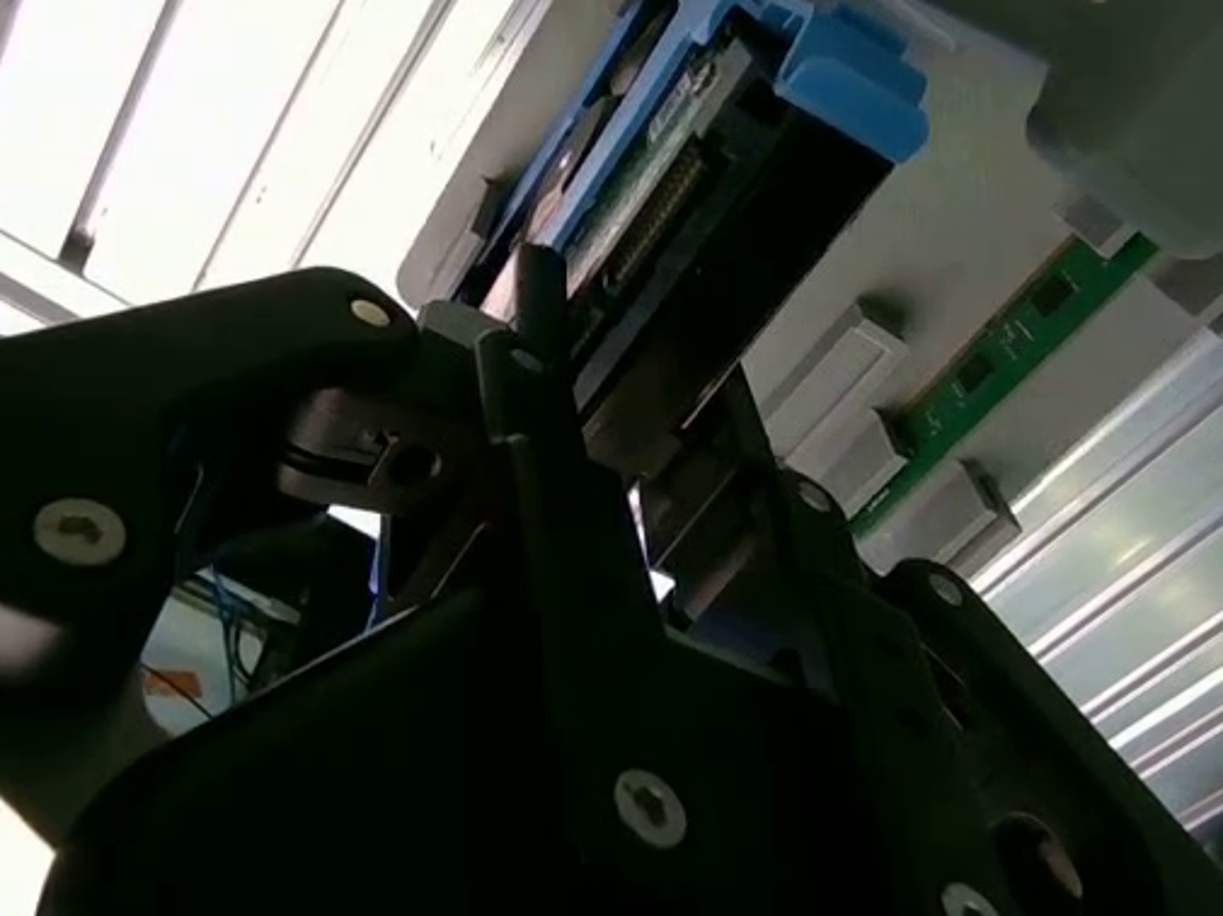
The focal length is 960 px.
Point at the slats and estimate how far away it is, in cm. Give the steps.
Pixel: (134, 54)
Edge pixels: (20, 2), (143, 47)
Size in pixels = √((143 - 20)² + (47 - 2)²) = 131 px
True size ≈ 3.4 cm
Depth = focal length · true size / size in pixels = 960 · 3.4 / 131 = 24.9 cm
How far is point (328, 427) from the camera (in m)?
0.106
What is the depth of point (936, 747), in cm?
8.5
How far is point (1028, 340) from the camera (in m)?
0.264
